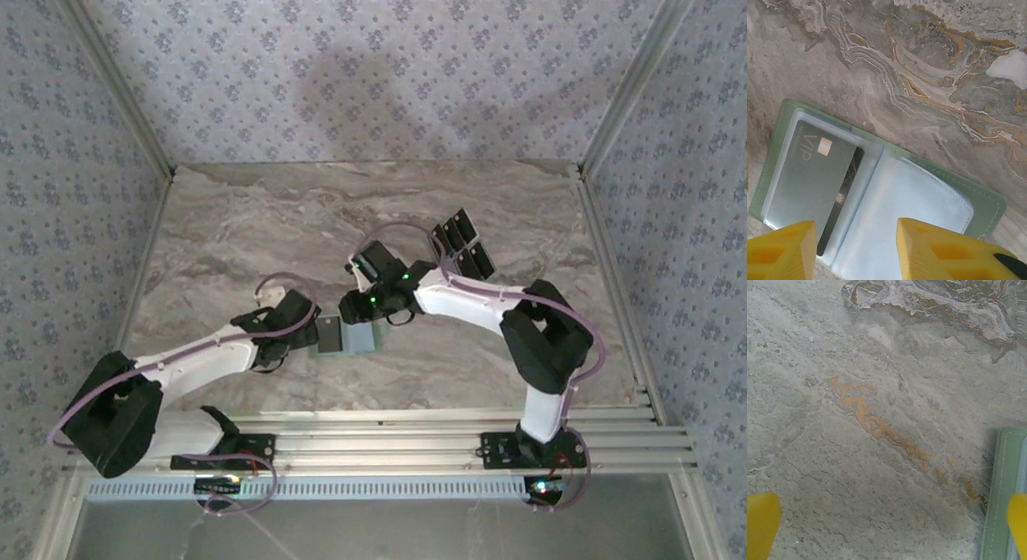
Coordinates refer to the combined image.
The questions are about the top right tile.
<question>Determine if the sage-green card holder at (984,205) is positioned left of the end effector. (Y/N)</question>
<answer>N</answer>
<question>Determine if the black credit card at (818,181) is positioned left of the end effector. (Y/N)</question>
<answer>Y</answer>
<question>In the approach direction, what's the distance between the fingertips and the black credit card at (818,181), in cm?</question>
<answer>Around 6.6 centimetres</answer>
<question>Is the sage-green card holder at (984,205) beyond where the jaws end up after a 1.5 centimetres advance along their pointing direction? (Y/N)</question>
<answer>Y</answer>
